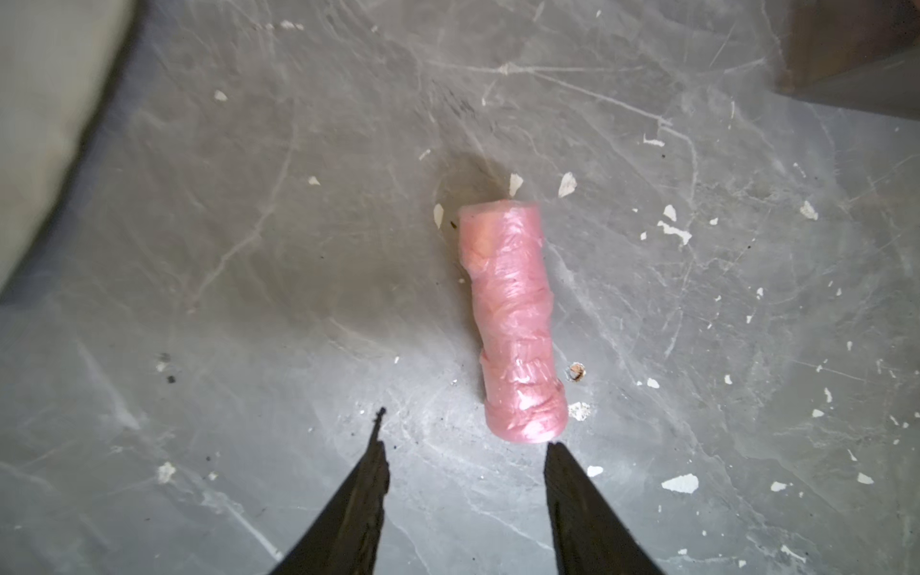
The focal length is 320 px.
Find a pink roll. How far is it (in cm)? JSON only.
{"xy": [500, 226], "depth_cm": 13.1}
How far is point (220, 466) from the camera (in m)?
0.15
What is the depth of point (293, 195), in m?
0.15
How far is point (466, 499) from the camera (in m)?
0.17
